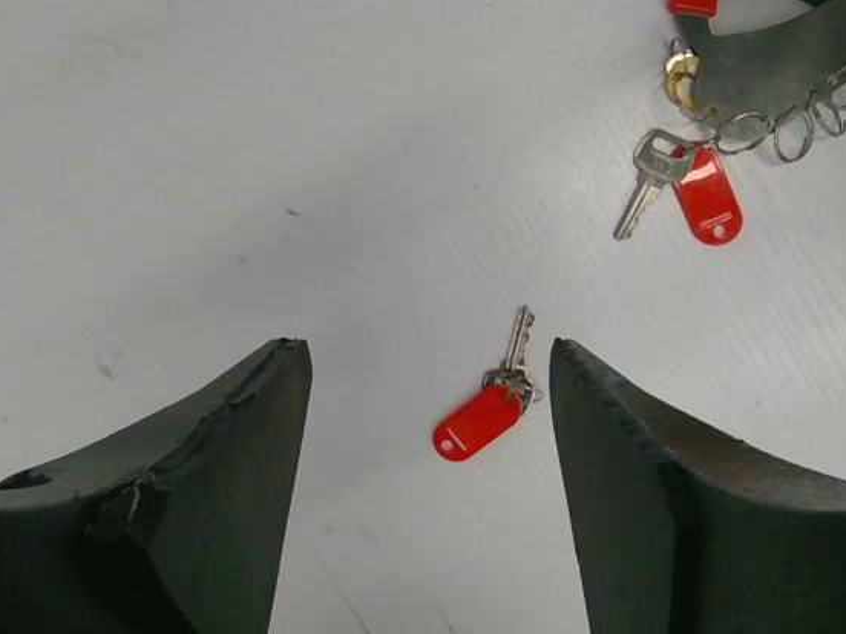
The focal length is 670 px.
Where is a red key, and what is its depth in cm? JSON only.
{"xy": [707, 196], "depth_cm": 30.0}
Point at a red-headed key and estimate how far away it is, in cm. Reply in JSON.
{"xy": [494, 411], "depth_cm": 32.2}
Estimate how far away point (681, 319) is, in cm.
31.1
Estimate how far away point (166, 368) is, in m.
0.353
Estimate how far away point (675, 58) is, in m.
0.294
